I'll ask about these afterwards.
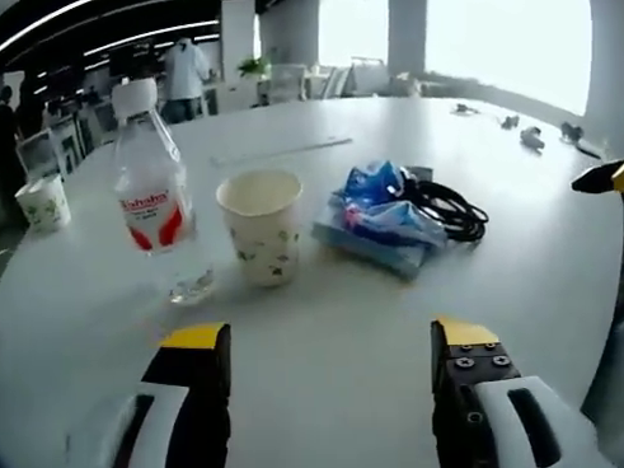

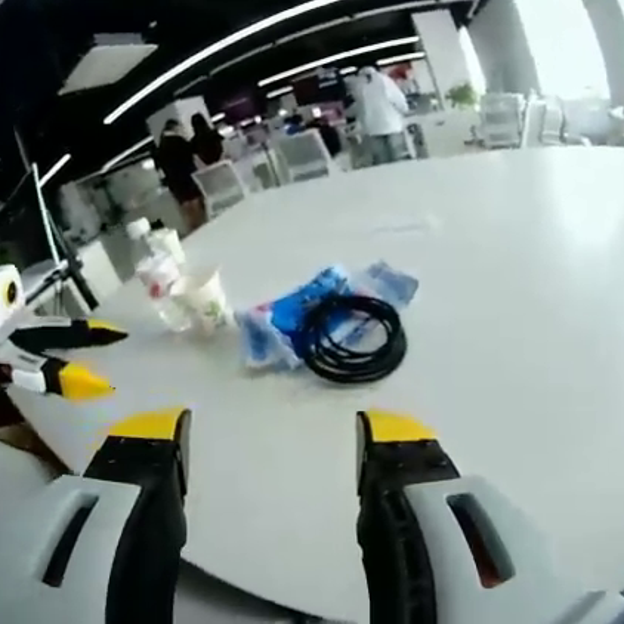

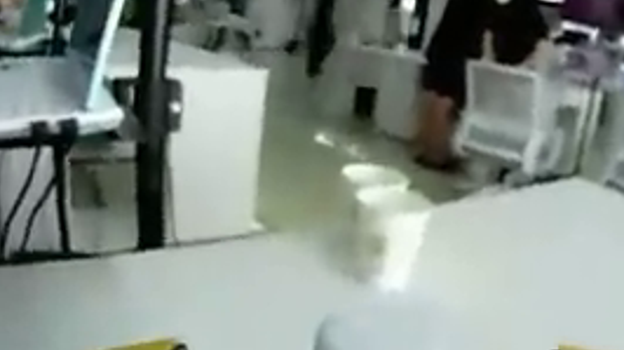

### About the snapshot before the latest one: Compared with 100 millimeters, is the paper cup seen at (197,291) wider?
no

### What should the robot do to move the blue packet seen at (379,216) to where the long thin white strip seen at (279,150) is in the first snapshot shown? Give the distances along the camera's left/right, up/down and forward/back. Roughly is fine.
141 millimeters to the left, 127 millimeters up and 283 millimeters forward

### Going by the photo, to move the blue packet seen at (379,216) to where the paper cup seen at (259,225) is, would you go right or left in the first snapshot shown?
left

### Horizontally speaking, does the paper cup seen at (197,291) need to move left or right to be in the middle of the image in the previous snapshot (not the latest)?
right

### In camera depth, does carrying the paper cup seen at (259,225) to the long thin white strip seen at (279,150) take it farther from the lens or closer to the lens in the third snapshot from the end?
farther

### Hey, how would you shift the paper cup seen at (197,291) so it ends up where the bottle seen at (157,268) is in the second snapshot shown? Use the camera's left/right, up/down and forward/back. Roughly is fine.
68 millimeters to the left, 30 millimeters up and 42 millimeters forward

